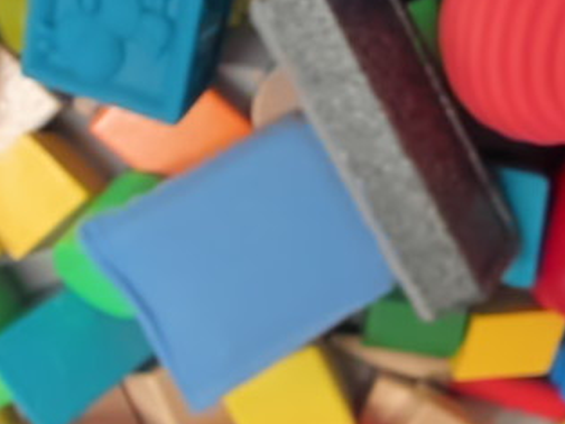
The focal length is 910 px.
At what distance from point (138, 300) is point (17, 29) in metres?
0.110

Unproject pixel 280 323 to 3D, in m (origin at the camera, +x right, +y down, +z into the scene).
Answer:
(-0.001, 0.040, 0.338)

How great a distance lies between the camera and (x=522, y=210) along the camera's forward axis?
34.5cm

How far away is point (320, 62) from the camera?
0.308 m

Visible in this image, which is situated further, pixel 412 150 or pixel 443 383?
pixel 443 383

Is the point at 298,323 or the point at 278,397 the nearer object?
the point at 298,323

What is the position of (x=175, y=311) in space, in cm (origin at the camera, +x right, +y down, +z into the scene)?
(-3.9, 3.6, 33.8)

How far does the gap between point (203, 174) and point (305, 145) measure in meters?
0.038

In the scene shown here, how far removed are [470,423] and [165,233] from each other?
15.2 cm

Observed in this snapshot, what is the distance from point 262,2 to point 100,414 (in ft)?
0.655

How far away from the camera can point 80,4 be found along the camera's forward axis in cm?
30.8

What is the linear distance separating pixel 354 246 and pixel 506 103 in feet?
0.237

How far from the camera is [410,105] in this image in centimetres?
31.9

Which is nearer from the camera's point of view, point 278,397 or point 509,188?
point 509,188

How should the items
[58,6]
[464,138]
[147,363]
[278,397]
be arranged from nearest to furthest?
[58,6] → [464,138] → [278,397] → [147,363]

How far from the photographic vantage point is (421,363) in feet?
1.334

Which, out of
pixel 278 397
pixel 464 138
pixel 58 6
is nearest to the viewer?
pixel 58 6

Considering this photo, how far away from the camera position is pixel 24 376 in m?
0.369

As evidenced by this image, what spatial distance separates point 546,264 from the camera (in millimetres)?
347

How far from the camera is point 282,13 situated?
308 mm

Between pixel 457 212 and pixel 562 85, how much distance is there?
5.4 centimetres

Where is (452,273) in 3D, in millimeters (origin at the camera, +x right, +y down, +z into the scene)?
(57, 21, 314)

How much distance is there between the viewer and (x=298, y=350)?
373mm
